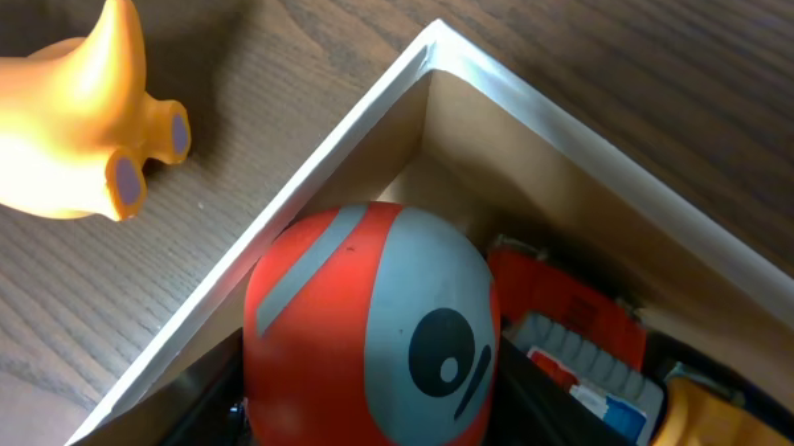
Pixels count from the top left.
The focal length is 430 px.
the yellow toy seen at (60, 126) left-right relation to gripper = left
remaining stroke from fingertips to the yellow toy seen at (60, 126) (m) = 0.058
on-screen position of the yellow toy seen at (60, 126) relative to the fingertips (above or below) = above
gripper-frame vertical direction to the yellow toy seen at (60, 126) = up
